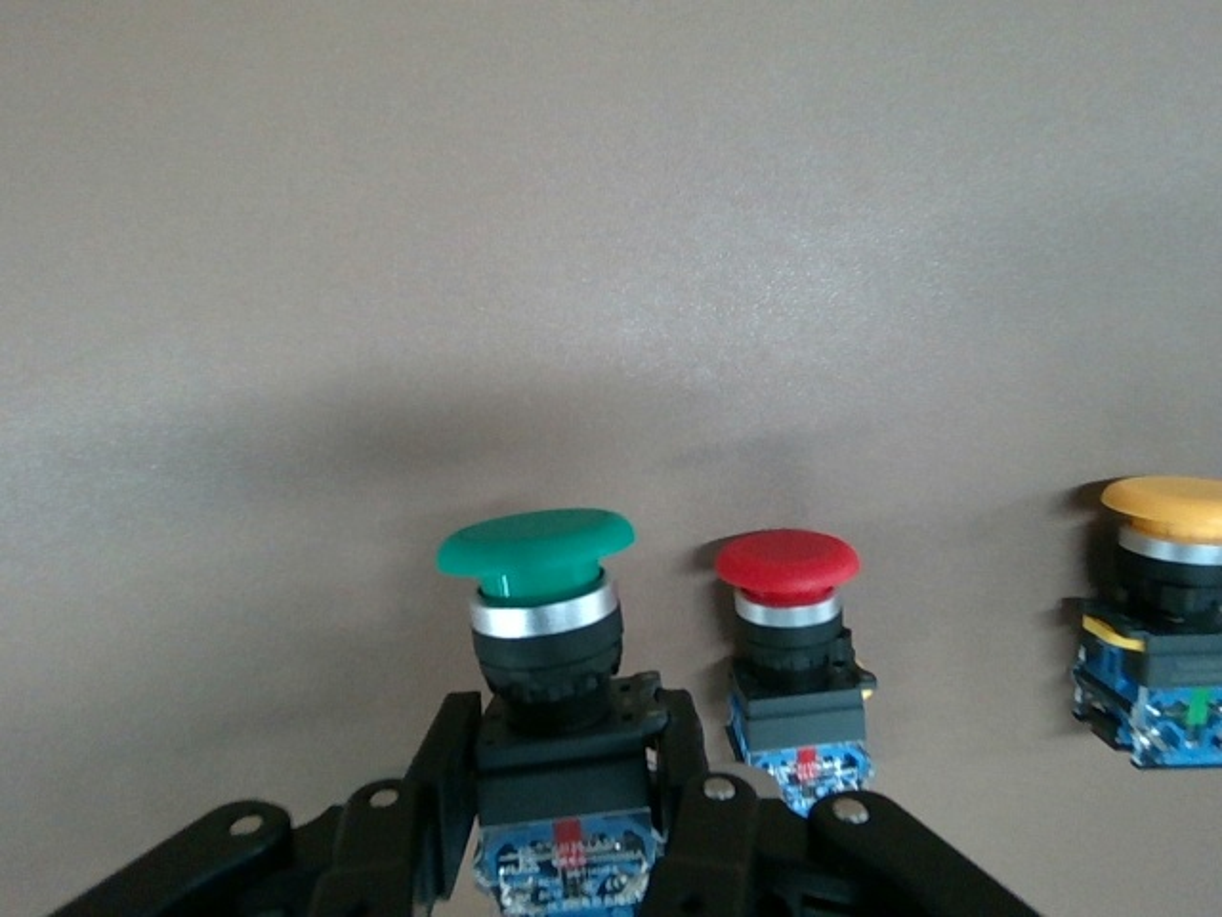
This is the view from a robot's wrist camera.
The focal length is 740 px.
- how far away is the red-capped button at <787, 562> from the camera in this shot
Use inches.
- About 7.6 inches
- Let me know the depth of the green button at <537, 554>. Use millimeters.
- About 134 millimeters
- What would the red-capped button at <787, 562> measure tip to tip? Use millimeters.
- About 37 millimeters
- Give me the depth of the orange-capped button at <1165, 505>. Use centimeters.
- About 19.9 centimeters
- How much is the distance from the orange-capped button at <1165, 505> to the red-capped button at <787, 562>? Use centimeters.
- About 10.6 centimeters
